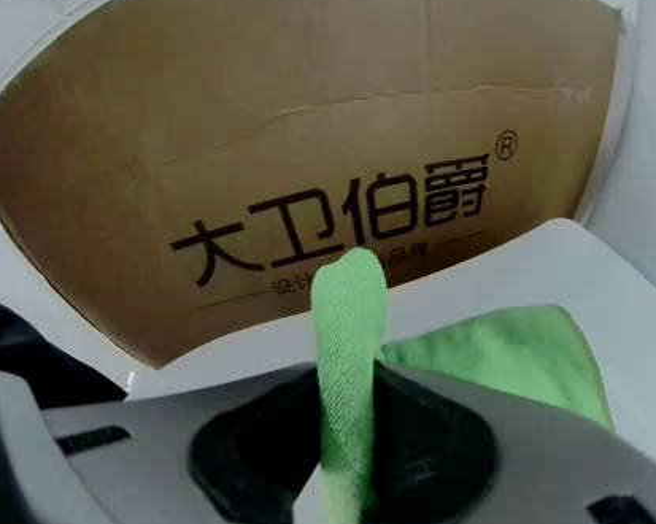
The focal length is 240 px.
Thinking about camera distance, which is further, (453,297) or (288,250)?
(288,250)

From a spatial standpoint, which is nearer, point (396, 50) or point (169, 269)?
point (396, 50)

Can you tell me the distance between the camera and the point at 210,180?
189 mm

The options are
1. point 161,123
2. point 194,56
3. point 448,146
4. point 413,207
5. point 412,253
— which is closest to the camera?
point 194,56

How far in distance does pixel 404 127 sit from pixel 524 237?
0.135m

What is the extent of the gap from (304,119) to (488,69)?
0.173 metres

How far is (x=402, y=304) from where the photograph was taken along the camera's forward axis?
148 millimetres

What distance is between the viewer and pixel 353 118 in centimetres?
17.3

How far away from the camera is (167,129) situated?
0.508ft

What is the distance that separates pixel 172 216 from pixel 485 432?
0.841ft

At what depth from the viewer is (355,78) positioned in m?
0.152

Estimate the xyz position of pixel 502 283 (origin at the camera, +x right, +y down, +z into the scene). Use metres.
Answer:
(0.115, 0.016, 0.134)

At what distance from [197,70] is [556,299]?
0.288 metres

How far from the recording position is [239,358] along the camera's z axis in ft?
0.490

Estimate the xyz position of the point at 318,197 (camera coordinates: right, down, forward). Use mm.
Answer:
(-9, -59, 214)

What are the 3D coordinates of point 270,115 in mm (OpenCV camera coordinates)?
(-46, -111, 164)

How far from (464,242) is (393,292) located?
0.181 m

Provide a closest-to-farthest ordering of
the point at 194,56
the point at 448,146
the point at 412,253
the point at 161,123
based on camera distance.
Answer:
the point at 194,56
the point at 161,123
the point at 448,146
the point at 412,253

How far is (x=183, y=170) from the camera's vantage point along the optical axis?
179mm

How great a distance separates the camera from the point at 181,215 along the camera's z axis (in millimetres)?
203

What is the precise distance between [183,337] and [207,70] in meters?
0.320

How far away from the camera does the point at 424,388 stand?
7.5 centimetres

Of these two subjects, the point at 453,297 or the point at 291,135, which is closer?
the point at 453,297
